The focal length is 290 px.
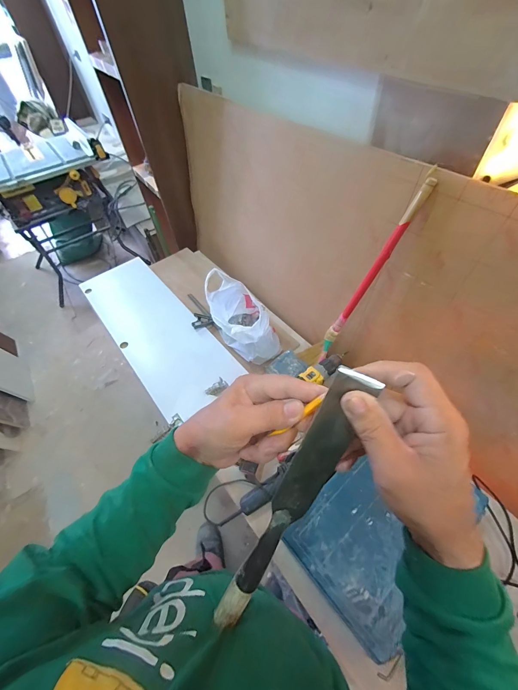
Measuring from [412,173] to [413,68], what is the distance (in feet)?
0.675

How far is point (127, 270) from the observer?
62.52 inches

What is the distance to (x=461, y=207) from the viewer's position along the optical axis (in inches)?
24.20

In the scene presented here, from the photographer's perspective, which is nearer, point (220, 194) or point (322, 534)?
point (322, 534)

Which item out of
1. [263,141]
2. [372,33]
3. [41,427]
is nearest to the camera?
[372,33]

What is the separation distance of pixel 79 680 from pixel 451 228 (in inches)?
34.17

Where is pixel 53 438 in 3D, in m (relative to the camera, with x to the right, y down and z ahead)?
(-1.239, 0.563, 1.736)

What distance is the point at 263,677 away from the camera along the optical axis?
254 millimetres

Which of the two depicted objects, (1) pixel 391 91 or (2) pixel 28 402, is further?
(2) pixel 28 402

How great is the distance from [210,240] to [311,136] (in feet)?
3.372

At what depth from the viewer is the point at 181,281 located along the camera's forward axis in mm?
1595

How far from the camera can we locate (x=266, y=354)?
1.141m

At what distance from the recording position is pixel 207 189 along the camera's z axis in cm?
153.9

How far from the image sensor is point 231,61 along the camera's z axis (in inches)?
43.87

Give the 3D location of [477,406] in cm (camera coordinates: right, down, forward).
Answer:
(60.2, 16.9, 79.4)

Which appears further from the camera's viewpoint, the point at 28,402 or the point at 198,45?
the point at 28,402

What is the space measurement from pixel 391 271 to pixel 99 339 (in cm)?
210.3

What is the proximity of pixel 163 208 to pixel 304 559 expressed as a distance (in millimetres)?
1720

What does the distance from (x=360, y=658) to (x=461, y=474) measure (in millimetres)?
809

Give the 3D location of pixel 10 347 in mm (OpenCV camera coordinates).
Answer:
(-1768, 17, 2049)

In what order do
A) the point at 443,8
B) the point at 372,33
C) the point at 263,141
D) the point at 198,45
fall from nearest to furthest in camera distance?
1. the point at 443,8
2. the point at 372,33
3. the point at 263,141
4. the point at 198,45

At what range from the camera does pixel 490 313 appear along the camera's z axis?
2.223 ft

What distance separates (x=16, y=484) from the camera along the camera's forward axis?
5.204ft
